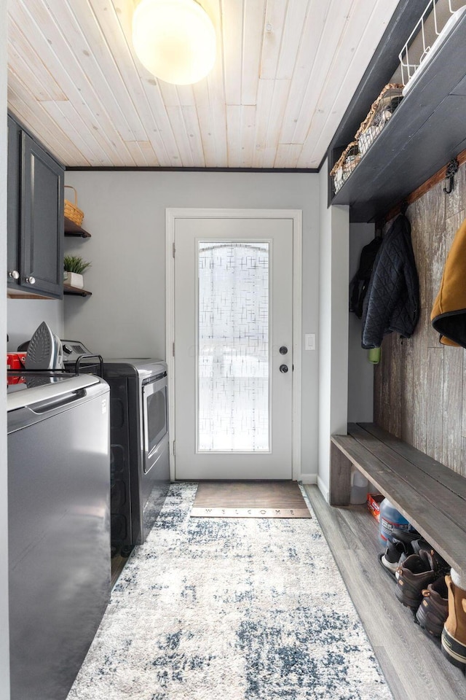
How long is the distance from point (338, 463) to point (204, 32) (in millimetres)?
2268

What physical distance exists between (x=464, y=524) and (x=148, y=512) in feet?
4.85

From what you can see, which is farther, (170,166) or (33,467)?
(170,166)

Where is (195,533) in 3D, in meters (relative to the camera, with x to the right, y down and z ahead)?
(-0.21, 1.01, 2.06)

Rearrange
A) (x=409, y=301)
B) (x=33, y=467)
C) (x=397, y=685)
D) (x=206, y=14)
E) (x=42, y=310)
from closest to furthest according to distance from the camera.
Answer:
(x=33, y=467) < (x=397, y=685) < (x=206, y=14) < (x=409, y=301) < (x=42, y=310)

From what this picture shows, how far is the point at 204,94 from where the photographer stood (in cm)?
188

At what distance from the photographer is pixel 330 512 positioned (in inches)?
90.1

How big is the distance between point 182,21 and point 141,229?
1513mm

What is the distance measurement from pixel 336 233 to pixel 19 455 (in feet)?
7.01

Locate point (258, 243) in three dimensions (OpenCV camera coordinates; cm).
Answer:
(19, -78, 273)

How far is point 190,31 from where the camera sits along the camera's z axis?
1361 mm

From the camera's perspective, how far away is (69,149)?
8.02 feet

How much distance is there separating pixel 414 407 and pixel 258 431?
3.62 feet

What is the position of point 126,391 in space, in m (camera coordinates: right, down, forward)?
(-0.53, 0.21, 1.88)

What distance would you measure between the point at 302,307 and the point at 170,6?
6.00ft

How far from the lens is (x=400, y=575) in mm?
1510

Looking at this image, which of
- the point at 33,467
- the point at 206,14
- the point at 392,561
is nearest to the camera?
the point at 33,467

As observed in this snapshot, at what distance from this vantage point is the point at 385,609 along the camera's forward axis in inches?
58.1

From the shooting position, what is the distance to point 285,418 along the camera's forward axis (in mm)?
2773

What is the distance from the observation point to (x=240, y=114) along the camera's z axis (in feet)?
6.74

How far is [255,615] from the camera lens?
57.5 inches
